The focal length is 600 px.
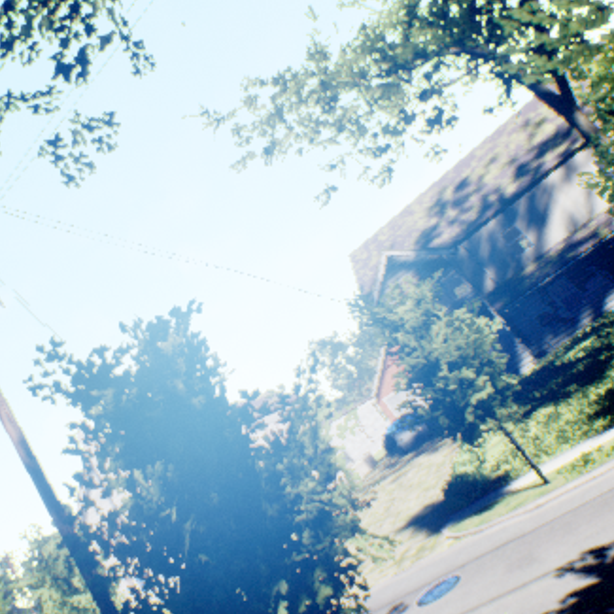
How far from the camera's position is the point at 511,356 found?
31.7 meters

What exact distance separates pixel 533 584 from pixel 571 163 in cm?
2472

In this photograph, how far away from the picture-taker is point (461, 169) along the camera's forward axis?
37.3 m

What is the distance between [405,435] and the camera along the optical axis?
3527cm

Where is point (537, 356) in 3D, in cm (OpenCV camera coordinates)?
(1091, 241, 3236)

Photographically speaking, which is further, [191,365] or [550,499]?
[550,499]

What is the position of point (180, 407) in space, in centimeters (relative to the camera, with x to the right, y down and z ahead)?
(-156, 120, 708)

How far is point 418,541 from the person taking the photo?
19.0 meters

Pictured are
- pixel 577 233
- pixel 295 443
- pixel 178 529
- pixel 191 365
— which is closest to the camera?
pixel 178 529

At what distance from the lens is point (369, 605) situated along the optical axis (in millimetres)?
15760

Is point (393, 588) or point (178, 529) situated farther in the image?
point (393, 588)

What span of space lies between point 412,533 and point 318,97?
55.7 ft

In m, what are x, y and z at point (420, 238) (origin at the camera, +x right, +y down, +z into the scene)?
(5.99, -3.85, 35.83)

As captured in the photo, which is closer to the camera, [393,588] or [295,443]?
[295,443]

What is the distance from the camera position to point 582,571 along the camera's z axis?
10.6 m

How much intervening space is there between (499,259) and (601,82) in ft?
96.3

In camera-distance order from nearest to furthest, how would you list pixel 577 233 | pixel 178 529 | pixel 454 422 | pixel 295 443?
1. pixel 178 529
2. pixel 295 443
3. pixel 454 422
4. pixel 577 233

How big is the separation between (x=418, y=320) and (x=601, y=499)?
18.4 ft

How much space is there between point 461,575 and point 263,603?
29.0 ft

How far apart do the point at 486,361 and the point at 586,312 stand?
671 inches

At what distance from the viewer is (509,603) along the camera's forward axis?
11024mm

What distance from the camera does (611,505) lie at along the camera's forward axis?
12.6m

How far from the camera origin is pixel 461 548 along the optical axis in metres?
15.6
